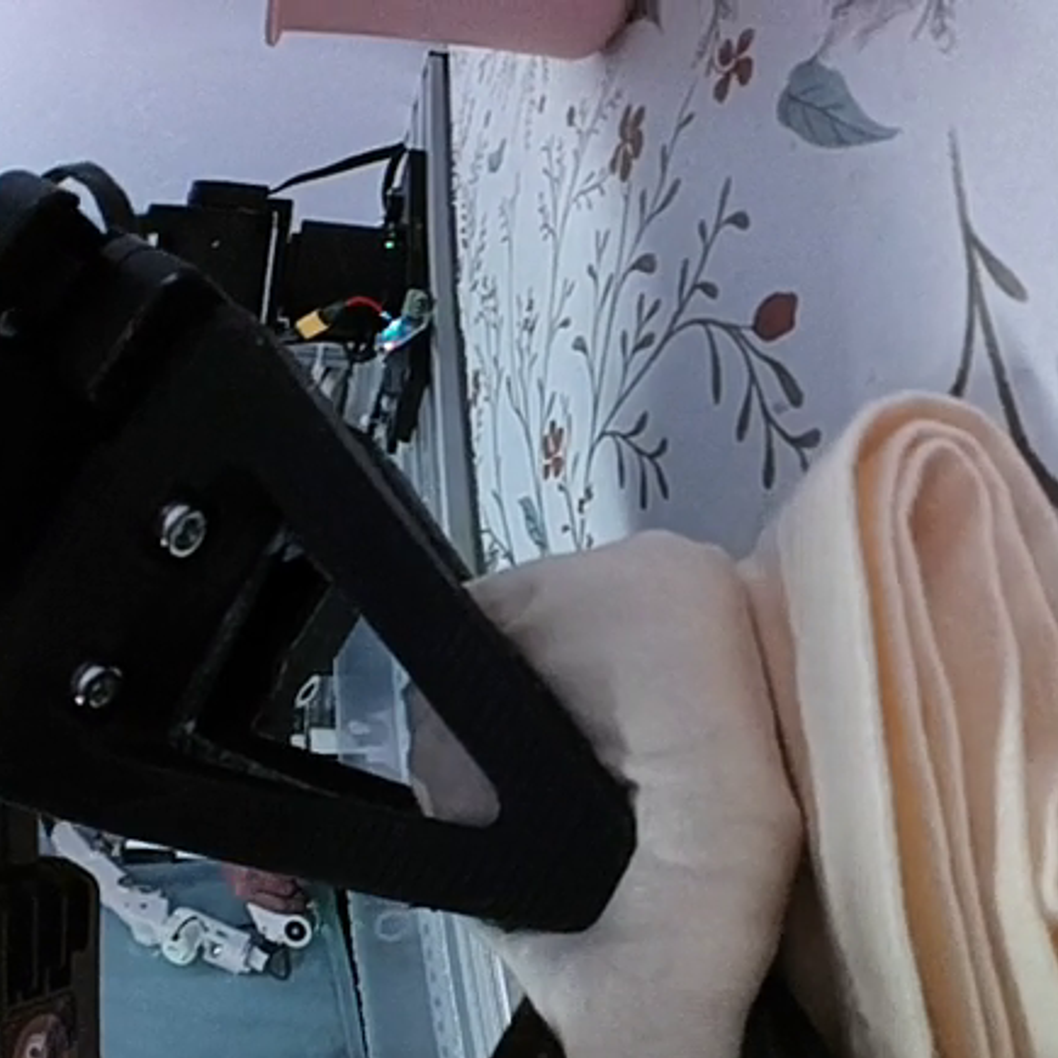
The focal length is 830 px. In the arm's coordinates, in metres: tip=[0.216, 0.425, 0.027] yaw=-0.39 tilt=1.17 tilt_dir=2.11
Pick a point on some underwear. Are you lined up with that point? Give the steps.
Underwear: pixel (961, 803)
Going straight down, the gripper lands at: (810, 966)
Gap right in the image ≈ 0.038 m
Gap up in the image ≈ 0.028 m
Image right, in the arm's axes = (cos(yaw), sin(yaw)) = (cos(-0.39), sin(-0.39)) = (0.925, -0.380)
Image up, in the arm's axes = (-sin(yaw), cos(yaw)) = (0.380, 0.925)
Move = gap right × image right + gap up × image up = 0.038 × (0.925, -0.380) + 0.028 × (0.380, 0.925) = (0.046, 0.011) m
New position = tip + move = (0.216, 0.425) + (0.046, 0.011) = (0.262, 0.436) m
Distance to move = √(0.046² + 0.011²) = 0.047 m
Lined up (within 0.02 m)? 0.047 ≥ 0.02, so no
